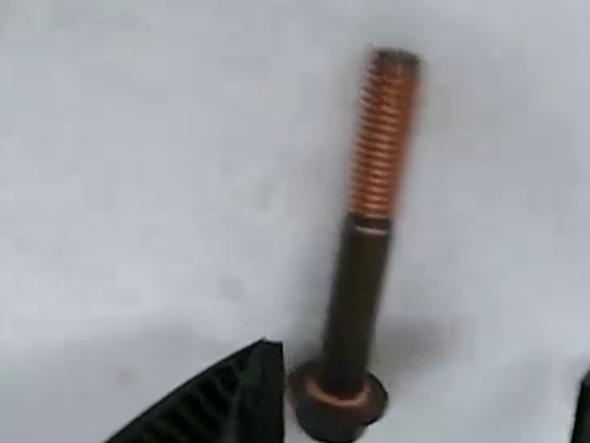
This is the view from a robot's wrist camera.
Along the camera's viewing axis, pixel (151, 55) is 12.3 centimetres out.
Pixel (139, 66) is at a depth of 12.4 centimetres.
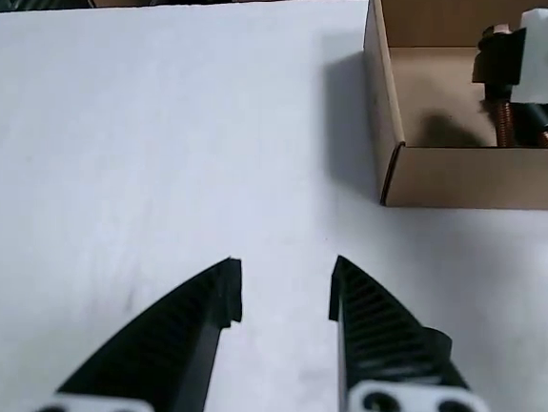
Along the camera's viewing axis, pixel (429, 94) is 30.2 centimetres out.
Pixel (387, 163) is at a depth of 22.8 centimetres.
